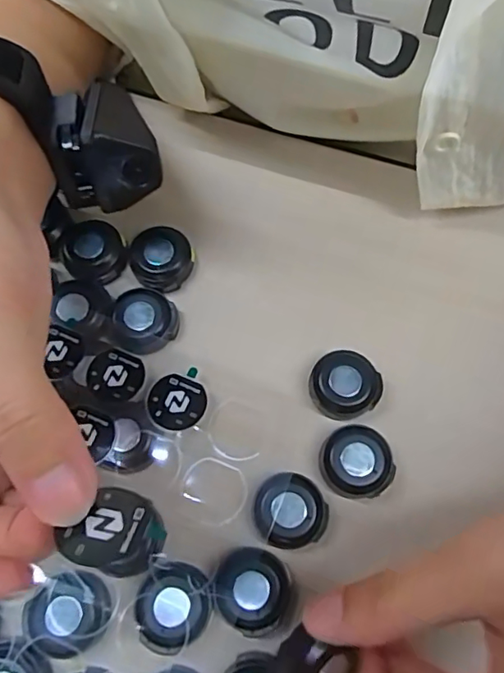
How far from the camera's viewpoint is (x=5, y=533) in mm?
150

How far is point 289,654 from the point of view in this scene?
0.17 m

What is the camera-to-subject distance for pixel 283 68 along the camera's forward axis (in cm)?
27.0

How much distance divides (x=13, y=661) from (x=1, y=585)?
9.2 centimetres

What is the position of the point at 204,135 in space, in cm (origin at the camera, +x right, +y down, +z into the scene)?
(-2.5, -10.6, 28.8)

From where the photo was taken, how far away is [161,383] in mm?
231

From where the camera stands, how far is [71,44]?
25.6 centimetres

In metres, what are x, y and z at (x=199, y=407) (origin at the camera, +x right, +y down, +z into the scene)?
(-0.022, 0.030, 0.228)

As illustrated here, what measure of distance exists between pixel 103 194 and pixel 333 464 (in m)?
0.14

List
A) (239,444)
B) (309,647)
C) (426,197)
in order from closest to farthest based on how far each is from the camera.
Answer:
(309,647), (239,444), (426,197)

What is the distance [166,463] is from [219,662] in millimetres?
80

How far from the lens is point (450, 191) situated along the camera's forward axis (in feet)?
0.81

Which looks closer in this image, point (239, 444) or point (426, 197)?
point (239, 444)

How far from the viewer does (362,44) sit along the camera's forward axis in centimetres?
23.9

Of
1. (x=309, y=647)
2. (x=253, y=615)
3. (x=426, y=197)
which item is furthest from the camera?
(x=426, y=197)

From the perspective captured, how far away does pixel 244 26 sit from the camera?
0.831 ft

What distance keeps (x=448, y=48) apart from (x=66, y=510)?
18.3 centimetres

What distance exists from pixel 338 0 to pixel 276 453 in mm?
177

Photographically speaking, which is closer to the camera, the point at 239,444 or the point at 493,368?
the point at 239,444

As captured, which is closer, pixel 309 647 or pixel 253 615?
pixel 309 647

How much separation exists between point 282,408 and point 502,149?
143mm

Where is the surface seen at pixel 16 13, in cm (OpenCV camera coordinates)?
(-10.4, -14.2, 24.2)

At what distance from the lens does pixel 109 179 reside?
214 millimetres
